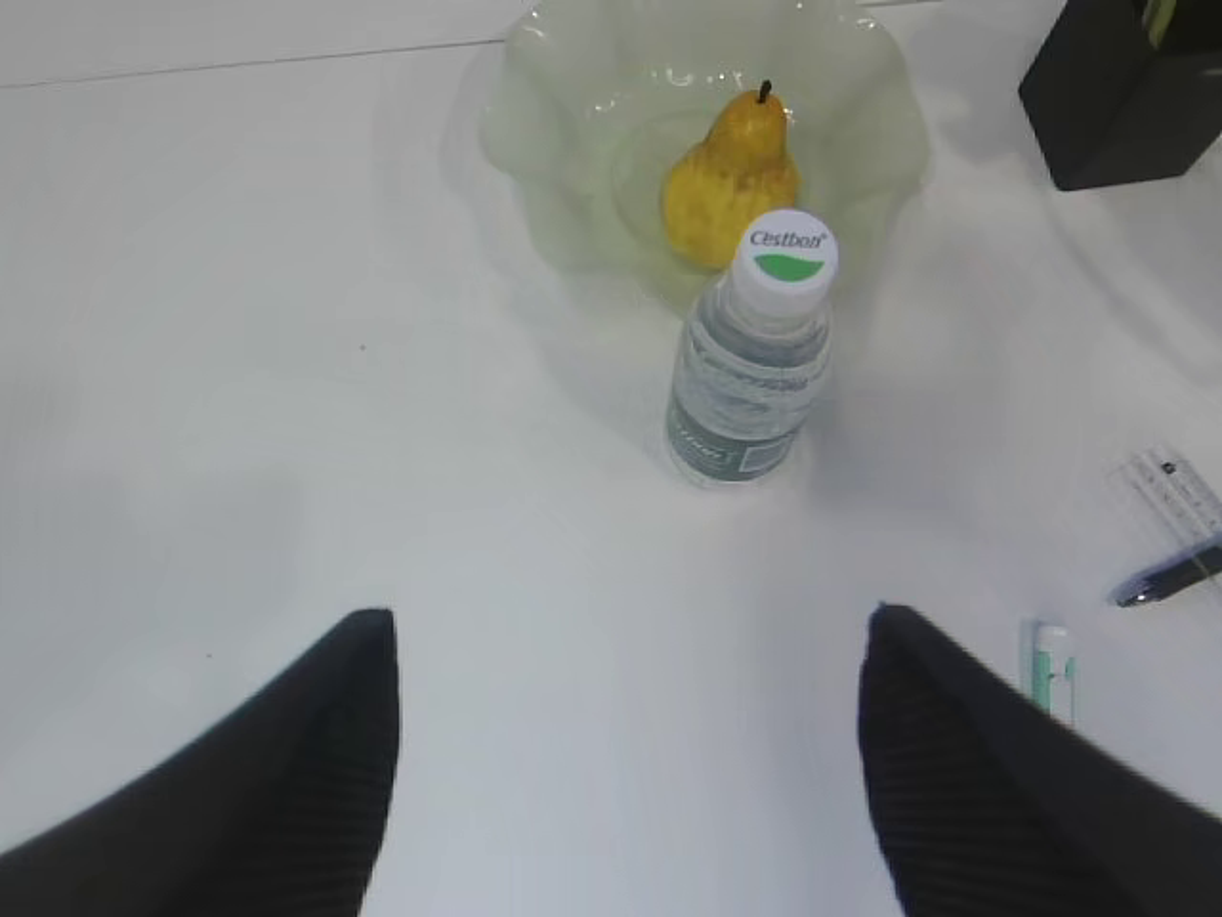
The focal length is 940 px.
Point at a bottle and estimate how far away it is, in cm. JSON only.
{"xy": [753, 358], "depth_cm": 33.5}
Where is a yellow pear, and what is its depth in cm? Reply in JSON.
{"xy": [736, 176], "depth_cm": 44.4}
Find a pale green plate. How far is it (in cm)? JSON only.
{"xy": [613, 85], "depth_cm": 53.3}
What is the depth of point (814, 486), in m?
0.458
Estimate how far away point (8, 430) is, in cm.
46.8
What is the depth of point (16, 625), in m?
0.432
